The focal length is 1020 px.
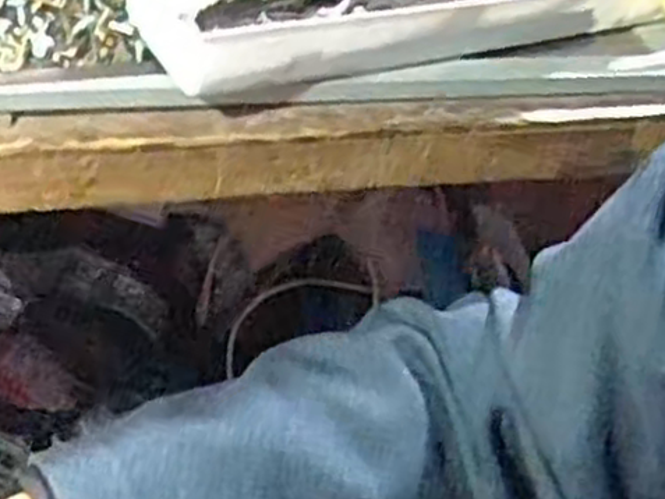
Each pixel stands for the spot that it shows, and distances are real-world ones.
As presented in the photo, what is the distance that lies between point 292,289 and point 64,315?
163mm

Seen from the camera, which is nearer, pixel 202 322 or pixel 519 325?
pixel 519 325

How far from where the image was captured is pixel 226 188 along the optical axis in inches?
16.09

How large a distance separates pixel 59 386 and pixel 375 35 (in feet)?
1.375

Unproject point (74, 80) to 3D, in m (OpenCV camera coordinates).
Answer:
(-0.103, -0.067, 0.396)

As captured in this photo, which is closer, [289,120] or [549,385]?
[549,385]

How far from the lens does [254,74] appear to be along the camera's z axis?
0.394m

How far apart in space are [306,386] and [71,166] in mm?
123

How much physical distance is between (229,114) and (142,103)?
3.5 cm

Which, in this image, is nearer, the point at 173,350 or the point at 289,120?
the point at 289,120

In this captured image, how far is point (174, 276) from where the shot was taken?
28.71 inches

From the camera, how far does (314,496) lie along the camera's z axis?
1.186 feet

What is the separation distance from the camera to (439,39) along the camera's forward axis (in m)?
0.424

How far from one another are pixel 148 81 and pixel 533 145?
16.4 cm

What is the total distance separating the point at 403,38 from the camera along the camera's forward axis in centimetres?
41.3

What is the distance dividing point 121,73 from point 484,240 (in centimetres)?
37.3

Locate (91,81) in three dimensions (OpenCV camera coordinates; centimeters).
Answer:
(-9.6, -6.7, 39.8)

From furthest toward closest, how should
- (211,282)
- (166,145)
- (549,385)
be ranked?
1. (211,282)
2. (166,145)
3. (549,385)

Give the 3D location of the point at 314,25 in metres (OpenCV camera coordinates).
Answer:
(-0.007, -0.087, 0.391)

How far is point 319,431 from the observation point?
375mm

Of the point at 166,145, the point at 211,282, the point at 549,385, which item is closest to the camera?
the point at 549,385

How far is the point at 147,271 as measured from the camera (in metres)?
0.725

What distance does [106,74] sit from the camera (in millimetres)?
401
